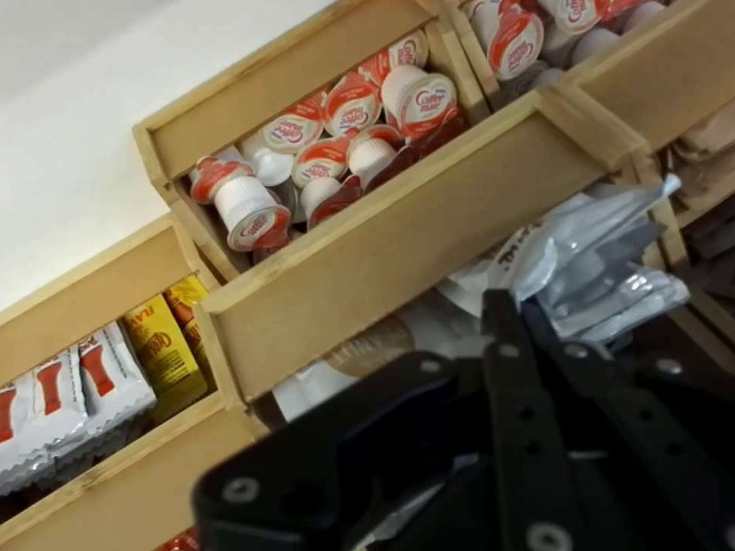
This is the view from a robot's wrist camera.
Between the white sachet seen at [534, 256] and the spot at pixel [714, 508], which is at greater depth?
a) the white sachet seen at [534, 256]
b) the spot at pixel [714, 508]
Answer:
a
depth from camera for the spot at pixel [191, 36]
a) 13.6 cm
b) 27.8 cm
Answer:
b
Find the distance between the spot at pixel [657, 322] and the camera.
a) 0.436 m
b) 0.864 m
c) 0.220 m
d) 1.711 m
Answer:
c
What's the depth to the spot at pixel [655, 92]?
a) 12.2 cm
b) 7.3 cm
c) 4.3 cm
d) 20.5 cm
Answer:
d
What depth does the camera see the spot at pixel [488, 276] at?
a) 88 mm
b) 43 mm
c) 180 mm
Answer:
c
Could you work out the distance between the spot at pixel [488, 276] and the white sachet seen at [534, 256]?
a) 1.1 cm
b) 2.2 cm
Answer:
b
